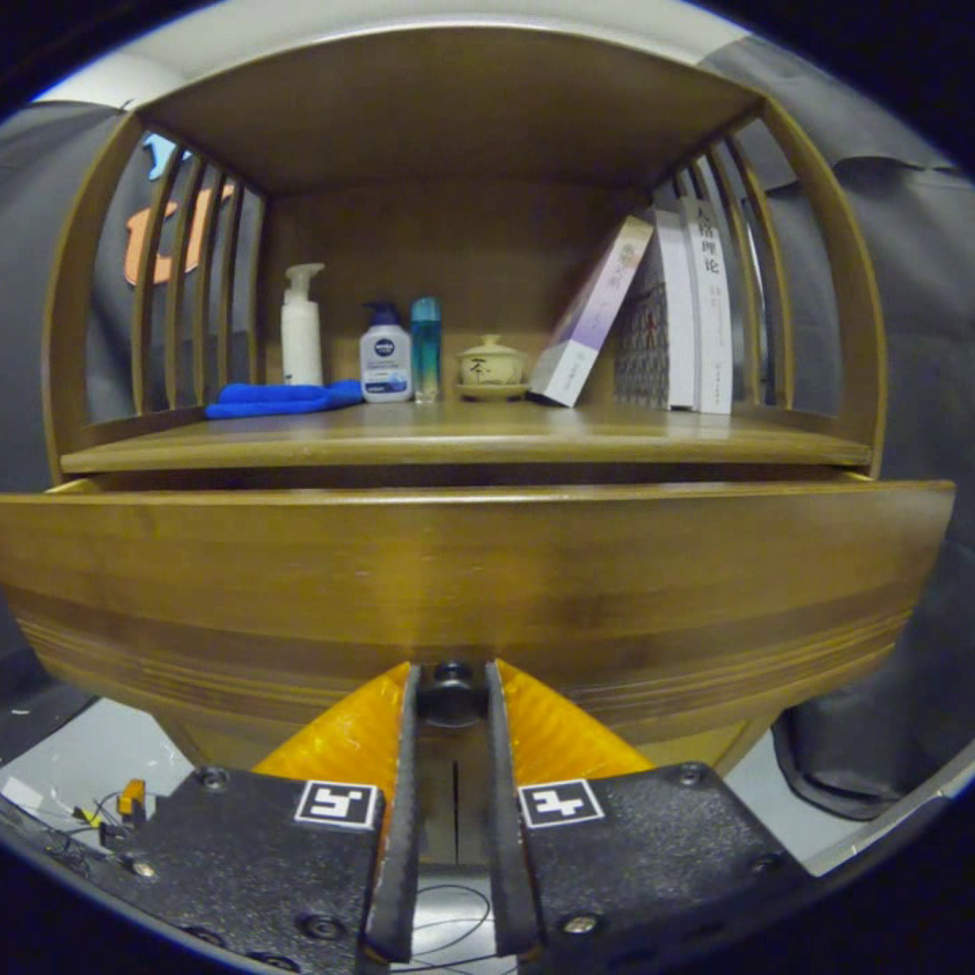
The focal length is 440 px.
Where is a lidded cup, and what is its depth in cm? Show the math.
Pixel: (492, 366)
Opposite edges: (457, 366), (526, 370)
Apparent size = sqrt((526 - 457)**2 + (370 - 366)**2) = 69 px
Actual size ~ 7.5 cm
Distance from the camera = focal length * actual size / apparent size = 440 * 7.5 / 69 = 47.8 cm
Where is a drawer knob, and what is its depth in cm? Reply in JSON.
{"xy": [452, 688], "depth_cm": 12.9}
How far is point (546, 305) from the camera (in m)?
0.486
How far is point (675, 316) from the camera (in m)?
0.337
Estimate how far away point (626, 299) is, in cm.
42.9
